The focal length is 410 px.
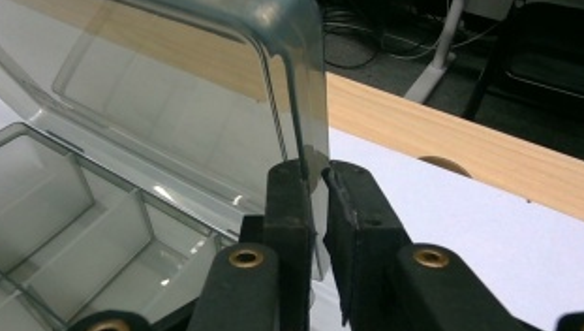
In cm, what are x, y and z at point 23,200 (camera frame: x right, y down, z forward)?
(-13.3, 1.7, 19.6)

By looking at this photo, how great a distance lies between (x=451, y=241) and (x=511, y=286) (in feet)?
0.12

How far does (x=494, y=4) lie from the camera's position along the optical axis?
4.361ft

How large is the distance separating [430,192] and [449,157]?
2.92 inches

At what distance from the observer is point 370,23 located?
68.73 inches

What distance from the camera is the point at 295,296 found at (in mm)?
77

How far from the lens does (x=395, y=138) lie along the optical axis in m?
0.33

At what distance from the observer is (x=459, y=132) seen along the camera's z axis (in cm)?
34.0

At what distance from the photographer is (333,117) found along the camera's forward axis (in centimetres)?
34.8

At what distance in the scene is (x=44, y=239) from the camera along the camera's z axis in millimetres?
215

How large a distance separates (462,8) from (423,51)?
28.7cm

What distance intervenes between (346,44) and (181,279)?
5.324 ft

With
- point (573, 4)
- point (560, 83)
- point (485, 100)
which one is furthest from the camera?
point (485, 100)

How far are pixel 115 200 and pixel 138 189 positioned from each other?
0.145ft

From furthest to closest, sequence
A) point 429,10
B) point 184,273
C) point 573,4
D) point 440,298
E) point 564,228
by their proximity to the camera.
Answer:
1. point 429,10
2. point 573,4
3. point 564,228
4. point 184,273
5. point 440,298

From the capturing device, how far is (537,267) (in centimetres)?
22.1

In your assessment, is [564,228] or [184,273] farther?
[564,228]

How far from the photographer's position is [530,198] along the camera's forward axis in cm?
29.2

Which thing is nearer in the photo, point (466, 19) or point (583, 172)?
point (583, 172)

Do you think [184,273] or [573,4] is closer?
[184,273]

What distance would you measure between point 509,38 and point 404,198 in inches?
31.17

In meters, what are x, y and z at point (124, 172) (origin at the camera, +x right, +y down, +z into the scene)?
(-0.084, 0.003, 0.201)

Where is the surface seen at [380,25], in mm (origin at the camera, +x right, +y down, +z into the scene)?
(365, -581, 1710)
